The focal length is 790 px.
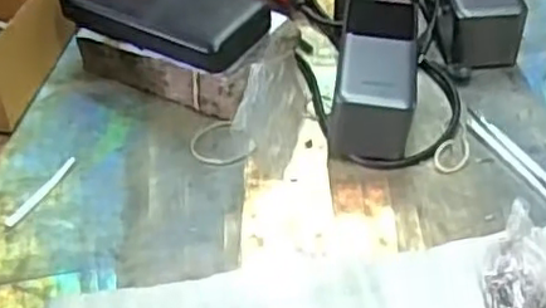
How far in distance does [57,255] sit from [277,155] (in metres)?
0.16

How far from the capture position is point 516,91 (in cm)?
61.2

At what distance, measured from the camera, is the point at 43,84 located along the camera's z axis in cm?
61.9

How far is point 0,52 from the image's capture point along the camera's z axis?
1.813 ft

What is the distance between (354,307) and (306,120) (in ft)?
0.60

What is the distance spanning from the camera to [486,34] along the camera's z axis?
2.021ft

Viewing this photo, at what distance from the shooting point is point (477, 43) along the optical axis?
62.0 cm

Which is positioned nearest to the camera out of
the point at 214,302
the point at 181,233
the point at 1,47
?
the point at 214,302

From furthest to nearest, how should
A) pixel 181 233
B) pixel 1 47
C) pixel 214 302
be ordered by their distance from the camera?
pixel 1 47, pixel 181 233, pixel 214 302

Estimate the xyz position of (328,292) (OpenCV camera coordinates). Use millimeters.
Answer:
(32, 79, 448)

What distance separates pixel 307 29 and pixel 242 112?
188 mm

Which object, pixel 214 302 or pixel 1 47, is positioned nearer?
pixel 214 302

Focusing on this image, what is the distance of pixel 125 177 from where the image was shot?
54.3 cm

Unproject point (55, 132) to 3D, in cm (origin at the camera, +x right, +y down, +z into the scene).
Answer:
(-16.1, -1.6, 57.9)

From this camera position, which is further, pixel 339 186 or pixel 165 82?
pixel 165 82

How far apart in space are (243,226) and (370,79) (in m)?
0.13

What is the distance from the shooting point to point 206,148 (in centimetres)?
56.6

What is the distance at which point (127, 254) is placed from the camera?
489 mm

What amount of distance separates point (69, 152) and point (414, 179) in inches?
9.57

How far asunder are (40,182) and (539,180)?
33.7cm

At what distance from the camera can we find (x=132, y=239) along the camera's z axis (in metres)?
0.50

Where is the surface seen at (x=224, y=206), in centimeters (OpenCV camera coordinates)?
(-3.2, 3.5, 52.1)

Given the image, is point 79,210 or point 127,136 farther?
point 127,136
